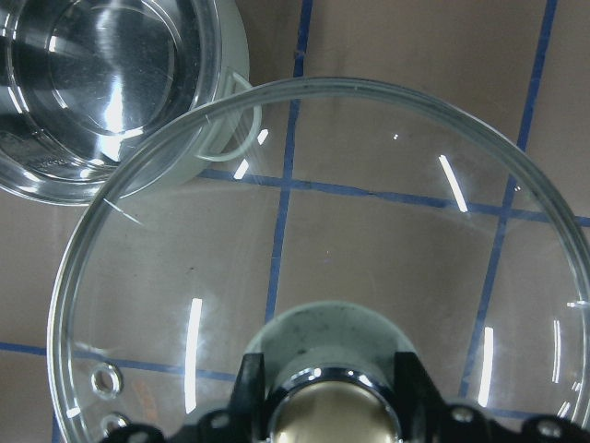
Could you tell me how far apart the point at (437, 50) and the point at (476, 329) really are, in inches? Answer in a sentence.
As the crow flies, the point at (437, 50) to the point at (476, 329) is 11.7 in.
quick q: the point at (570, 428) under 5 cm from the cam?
No.
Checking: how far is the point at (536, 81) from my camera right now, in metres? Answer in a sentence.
The point at (536, 81) has a depth from the camera of 0.428 m.
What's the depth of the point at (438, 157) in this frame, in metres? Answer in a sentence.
In this image, the depth of the point at (438, 157) is roughly 0.430 m.
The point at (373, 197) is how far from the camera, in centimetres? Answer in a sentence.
Relative to the camera, the point at (373, 197) sits at a depth of 45.4 cm.
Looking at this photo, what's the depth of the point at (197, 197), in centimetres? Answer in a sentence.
The depth of the point at (197, 197) is 44.9 cm.
